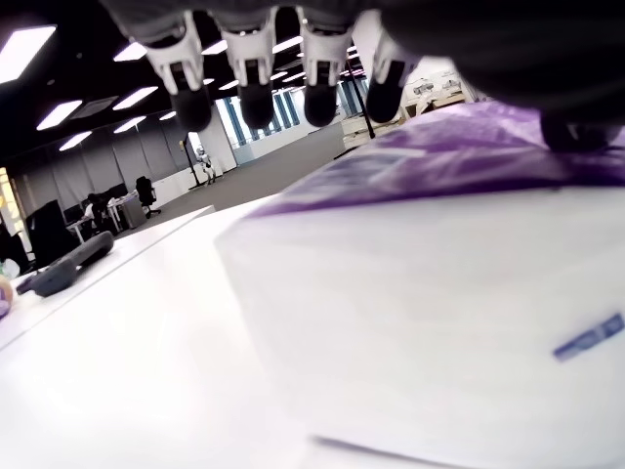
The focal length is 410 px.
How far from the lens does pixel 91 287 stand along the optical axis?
0.43m

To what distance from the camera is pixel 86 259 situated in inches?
23.16

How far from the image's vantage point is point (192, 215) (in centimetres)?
64.8

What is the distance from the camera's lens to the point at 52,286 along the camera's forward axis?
1.576 ft

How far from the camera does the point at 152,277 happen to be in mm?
376

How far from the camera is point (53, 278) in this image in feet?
1.57

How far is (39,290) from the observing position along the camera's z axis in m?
0.48

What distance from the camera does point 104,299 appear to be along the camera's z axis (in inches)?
14.24

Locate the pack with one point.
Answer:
(439, 294)
